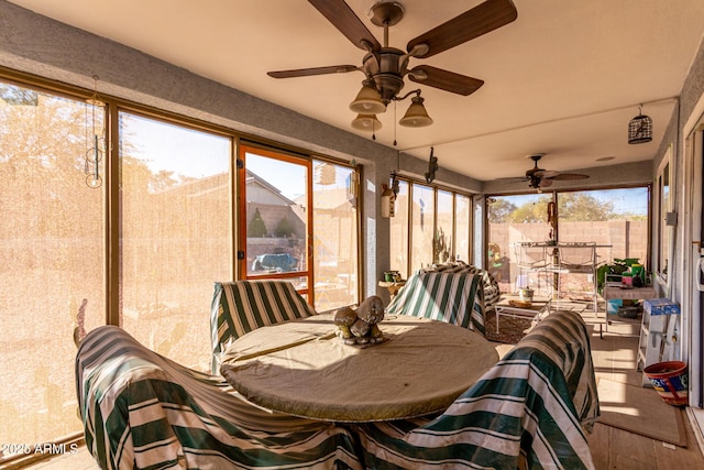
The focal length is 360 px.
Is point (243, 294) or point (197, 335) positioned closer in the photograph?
point (243, 294)

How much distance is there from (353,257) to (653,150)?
4735 millimetres

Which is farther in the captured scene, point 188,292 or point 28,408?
point 188,292

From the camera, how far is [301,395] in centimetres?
121

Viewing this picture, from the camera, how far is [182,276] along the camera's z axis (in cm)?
282

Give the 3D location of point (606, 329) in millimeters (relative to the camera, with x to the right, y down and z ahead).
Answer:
(3312, 1230, 4664)

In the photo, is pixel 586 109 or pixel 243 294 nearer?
pixel 243 294

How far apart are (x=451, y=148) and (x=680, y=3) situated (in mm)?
3231

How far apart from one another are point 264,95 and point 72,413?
269 centimetres

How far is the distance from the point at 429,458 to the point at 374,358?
1.79 ft

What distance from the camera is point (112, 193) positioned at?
2430mm

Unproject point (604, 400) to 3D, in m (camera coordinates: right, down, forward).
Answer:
(1.89, 1.24, 2.69)

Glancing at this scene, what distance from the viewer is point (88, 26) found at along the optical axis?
212 cm

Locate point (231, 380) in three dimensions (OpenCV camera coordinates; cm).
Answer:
(-46, 55, 137)

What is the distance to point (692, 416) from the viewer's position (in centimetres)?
239

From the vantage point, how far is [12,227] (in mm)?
2043

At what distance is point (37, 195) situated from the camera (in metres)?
2.13

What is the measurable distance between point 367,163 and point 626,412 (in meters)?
3.56

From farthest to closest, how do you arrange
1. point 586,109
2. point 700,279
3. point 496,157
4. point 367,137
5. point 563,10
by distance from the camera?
point 496,157 > point 367,137 > point 586,109 > point 700,279 > point 563,10

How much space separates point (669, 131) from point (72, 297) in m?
5.65

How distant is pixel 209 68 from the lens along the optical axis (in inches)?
104

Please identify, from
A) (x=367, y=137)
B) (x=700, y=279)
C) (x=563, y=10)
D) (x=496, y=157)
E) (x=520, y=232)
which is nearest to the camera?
(x=563, y=10)

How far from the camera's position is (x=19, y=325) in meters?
2.07
